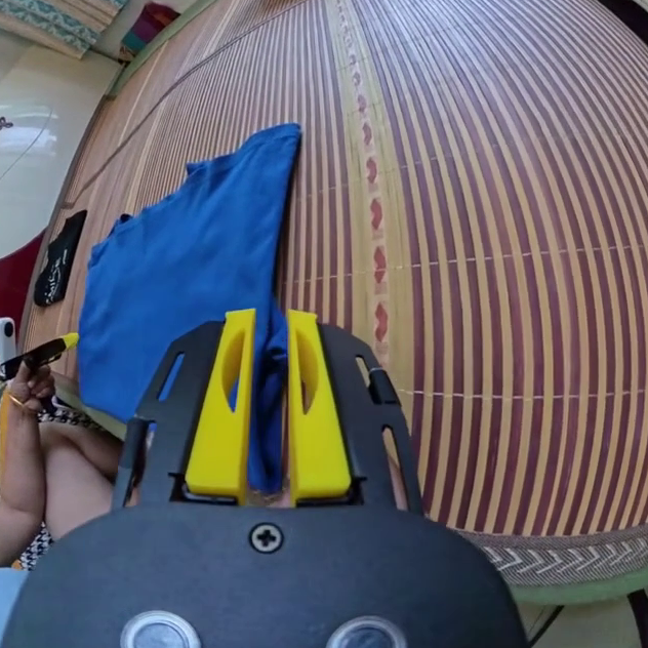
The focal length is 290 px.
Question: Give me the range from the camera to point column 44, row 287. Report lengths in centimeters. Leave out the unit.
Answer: 94.6

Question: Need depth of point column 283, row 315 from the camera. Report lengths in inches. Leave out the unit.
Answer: 11.6

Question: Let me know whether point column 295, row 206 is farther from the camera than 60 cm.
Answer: no

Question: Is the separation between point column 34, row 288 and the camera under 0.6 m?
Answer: no

